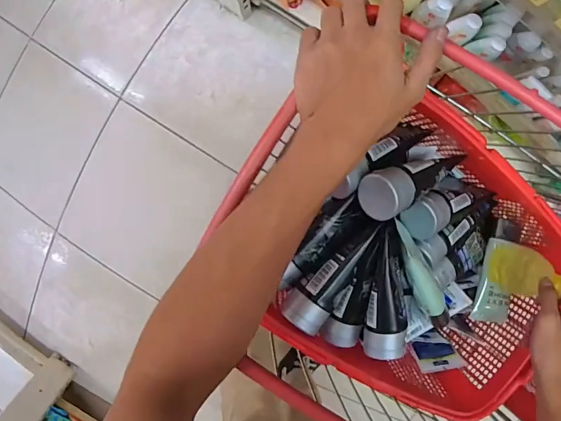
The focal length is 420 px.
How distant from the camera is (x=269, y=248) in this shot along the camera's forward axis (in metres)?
0.294

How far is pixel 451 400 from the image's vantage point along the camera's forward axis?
0.488m

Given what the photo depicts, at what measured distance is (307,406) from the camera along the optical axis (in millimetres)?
319

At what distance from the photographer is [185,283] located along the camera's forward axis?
0.290 meters

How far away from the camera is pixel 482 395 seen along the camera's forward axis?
477mm

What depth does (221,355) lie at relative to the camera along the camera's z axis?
0.931 feet

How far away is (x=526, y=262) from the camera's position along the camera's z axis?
41.8cm

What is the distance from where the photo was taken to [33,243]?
99.4cm

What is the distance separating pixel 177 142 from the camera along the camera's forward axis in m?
0.990
